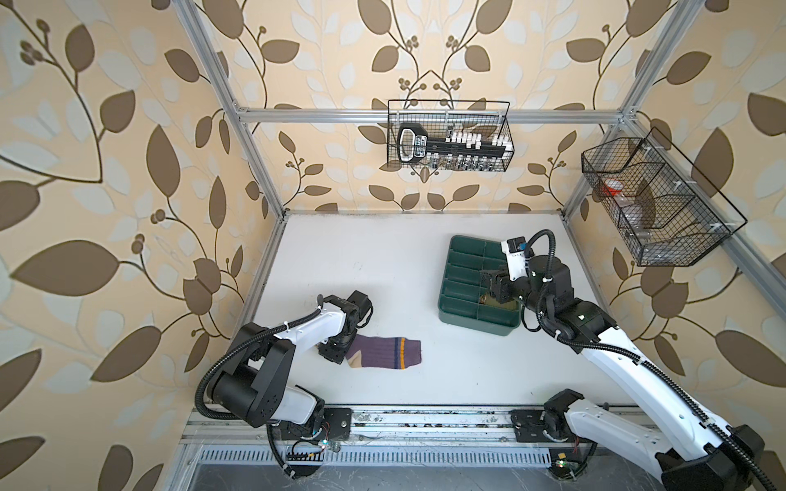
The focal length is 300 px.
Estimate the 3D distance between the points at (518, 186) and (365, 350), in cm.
80.9
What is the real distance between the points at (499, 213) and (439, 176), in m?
0.310
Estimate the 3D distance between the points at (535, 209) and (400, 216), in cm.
56.4
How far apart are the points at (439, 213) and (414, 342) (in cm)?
57.1
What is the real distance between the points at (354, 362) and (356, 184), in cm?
64.1
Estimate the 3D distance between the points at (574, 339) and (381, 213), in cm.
85.3
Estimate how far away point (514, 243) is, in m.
0.641
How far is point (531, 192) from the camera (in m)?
1.189
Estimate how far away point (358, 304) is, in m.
0.739
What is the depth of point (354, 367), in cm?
84.2
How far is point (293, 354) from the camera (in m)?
0.467
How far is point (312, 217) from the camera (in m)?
1.221
